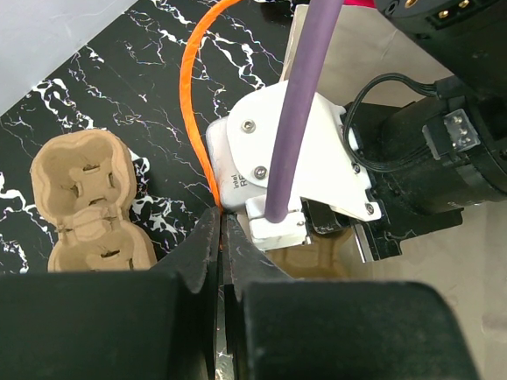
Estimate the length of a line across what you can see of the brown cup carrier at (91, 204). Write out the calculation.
Physical size ~ 10.0 cm
Edges: (40, 214), (134, 196)
Size in the image = sqrt((134 - 40)**2 + (214 - 196)**2) = 96 px
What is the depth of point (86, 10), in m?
0.47
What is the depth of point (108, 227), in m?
0.36
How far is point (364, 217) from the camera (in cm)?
15.3
